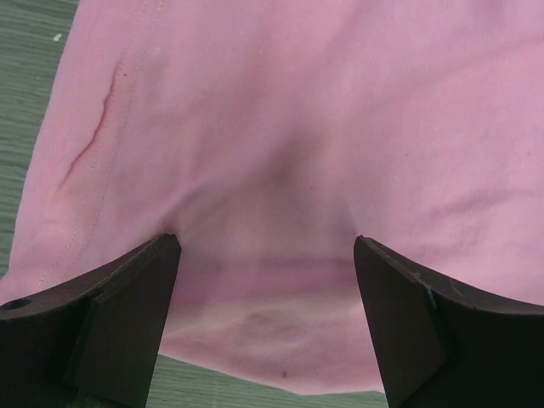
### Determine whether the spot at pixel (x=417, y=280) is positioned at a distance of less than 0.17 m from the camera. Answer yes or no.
yes

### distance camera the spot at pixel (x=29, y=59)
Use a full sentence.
The spot at pixel (x=29, y=59) has a depth from the camera of 0.138 m.

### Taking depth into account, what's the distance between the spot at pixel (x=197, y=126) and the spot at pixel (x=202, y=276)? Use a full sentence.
Measured point to point, the spot at pixel (x=197, y=126) and the spot at pixel (x=202, y=276) are 0.066 m apart.

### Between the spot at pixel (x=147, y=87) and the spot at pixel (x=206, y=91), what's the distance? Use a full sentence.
The estimated distance from the spot at pixel (x=206, y=91) to the spot at pixel (x=147, y=87) is 0.025 m.

